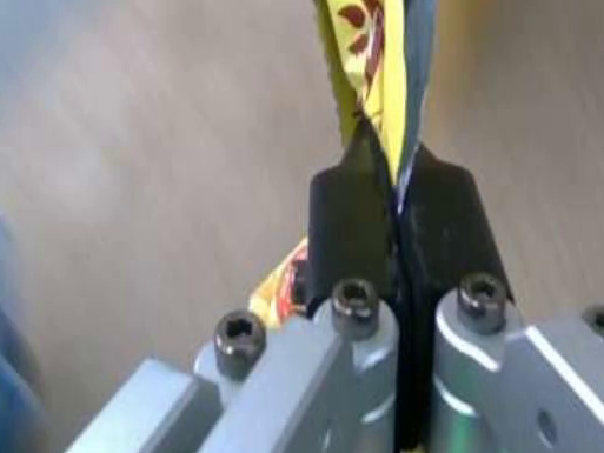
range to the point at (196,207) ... 566mm
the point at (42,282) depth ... 580mm
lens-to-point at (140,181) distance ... 610mm
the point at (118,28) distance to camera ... 773mm
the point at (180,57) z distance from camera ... 698mm
